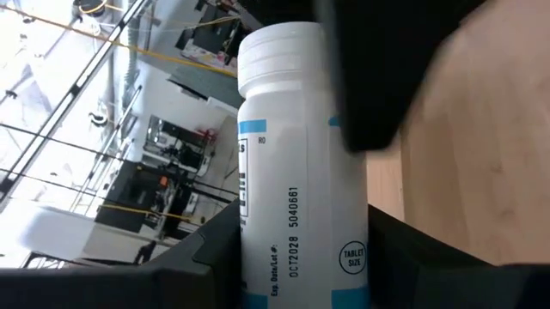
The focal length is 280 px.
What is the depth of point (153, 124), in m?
4.45
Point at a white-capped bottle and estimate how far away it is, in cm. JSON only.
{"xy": [304, 230], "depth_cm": 6.8}
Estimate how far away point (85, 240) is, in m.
2.97
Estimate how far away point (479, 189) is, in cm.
30.5
